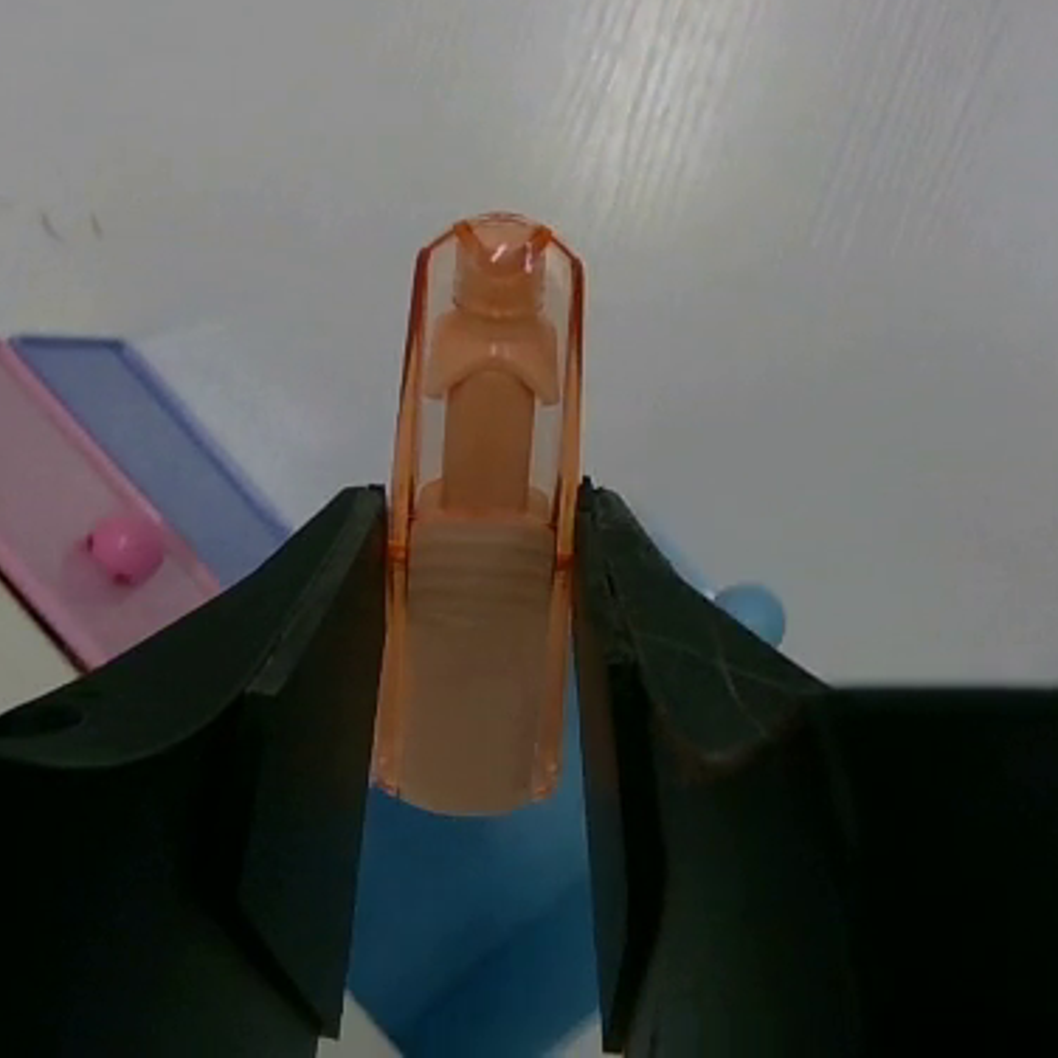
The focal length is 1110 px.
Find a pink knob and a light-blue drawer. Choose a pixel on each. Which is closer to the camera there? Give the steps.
Pink knob: at (128, 550), depth ≈ 27.1 cm
Light-blue drawer: at (102, 381), depth ≈ 35.4 cm
Depths: 27.1 < 35.4
Answer: pink knob
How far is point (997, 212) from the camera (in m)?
0.371
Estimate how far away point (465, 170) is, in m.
0.384
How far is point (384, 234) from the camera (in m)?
0.387
